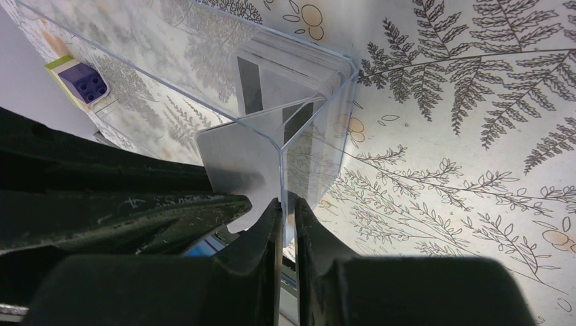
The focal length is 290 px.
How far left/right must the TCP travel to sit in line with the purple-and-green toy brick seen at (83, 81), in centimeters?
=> 25.6 cm to the left
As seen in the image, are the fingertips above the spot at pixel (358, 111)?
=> no
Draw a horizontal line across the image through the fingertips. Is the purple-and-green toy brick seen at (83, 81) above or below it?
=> above
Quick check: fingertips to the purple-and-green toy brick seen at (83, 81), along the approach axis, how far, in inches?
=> 9.0 in
